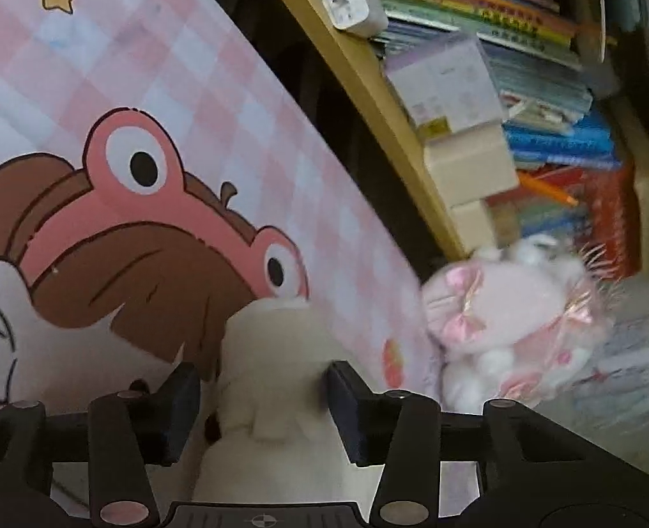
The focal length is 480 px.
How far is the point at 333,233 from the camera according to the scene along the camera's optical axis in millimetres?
296

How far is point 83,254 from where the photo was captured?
13.5 cm

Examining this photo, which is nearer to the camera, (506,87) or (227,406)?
(227,406)

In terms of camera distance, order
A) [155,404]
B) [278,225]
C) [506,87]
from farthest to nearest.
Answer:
1. [506,87]
2. [278,225]
3. [155,404]

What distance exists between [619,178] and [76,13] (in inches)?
20.14

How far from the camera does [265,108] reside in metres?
0.257

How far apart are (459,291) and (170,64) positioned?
298 millimetres

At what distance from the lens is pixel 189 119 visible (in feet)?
0.643

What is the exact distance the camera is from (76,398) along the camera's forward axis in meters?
0.121

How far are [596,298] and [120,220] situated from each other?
1.395 feet

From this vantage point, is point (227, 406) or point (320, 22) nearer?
point (227, 406)

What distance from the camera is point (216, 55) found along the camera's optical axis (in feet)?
0.741

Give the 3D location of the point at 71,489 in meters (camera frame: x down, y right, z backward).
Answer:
(0.065, -0.069, -0.110)

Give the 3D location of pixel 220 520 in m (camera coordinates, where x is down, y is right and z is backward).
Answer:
(0.035, -0.013, -0.058)

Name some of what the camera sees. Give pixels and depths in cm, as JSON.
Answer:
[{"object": "garment", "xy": [271, 392], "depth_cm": 14.8}]

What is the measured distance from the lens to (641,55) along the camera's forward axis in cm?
37.4

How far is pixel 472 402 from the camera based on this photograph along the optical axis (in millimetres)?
399

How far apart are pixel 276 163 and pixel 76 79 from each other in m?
0.127
